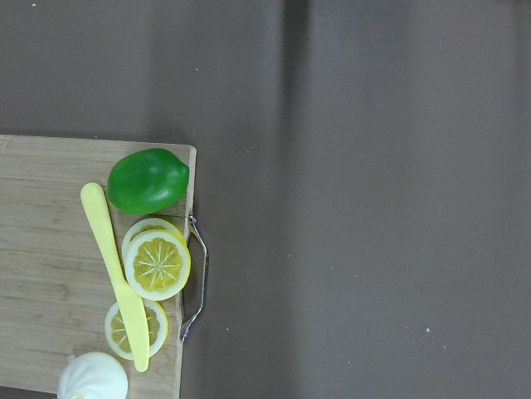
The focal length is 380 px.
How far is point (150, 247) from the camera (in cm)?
33.0
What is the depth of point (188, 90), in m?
0.361
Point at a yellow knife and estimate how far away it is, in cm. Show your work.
Location: (93, 195)
Endpoints: (89, 183), (148, 363)
Apparent size = sqrt((148 - 89)^2 + (363 - 183)^2) = 189 px
True size: about 16.9 cm
Depth = focal length * true size / apparent size = 380 * 16.9 / 189 = 34.0 cm
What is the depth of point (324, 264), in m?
0.344
